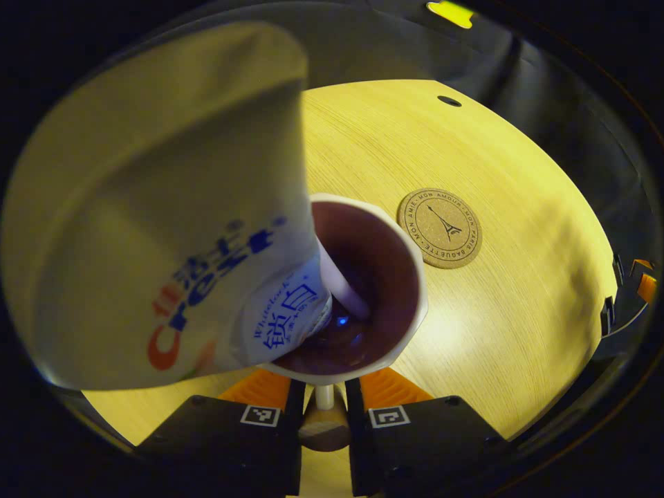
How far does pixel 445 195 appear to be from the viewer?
205mm

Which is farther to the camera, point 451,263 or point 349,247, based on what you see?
point 451,263

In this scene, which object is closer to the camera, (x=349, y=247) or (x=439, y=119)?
(x=349, y=247)

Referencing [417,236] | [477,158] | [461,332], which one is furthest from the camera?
[477,158]

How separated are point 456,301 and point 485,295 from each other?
36mm

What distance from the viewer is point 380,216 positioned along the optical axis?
0.084 meters

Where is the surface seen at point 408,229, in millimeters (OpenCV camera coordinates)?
(69, -20, 190)

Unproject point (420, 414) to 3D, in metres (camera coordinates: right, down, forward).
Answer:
(0.033, 0.068, 0.054)

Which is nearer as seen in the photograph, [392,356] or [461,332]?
[392,356]

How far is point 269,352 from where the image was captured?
0.202 feet

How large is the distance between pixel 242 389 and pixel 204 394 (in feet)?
0.341

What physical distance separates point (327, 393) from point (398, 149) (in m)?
0.270

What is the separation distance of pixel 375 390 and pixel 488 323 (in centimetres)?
14.1

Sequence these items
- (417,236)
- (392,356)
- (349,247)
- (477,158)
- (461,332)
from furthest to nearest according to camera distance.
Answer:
(477,158)
(417,236)
(461,332)
(349,247)
(392,356)

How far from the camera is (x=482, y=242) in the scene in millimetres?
186

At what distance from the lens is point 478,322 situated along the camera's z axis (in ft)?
0.502

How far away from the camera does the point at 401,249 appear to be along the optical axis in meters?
0.083

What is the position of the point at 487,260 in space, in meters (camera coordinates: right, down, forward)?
(0.153, 0.011, 0.180)

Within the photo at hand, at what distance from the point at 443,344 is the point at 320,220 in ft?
0.487

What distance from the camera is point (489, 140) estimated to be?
10.31 inches

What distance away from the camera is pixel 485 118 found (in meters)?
0.297

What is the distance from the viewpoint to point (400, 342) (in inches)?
2.82

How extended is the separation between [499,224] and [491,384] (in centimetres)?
19.0
